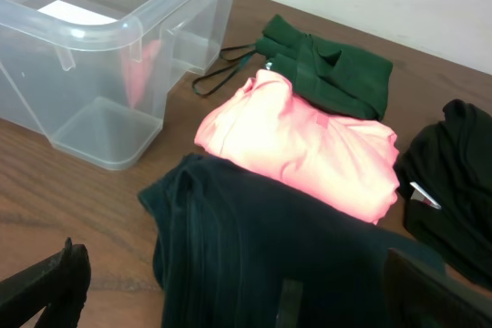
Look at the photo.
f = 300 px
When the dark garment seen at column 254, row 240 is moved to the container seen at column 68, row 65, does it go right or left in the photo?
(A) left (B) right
A
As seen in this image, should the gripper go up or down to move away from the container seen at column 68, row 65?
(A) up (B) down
B
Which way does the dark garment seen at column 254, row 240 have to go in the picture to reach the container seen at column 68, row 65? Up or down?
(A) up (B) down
A
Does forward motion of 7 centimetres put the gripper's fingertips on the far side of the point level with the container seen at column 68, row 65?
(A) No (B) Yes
A
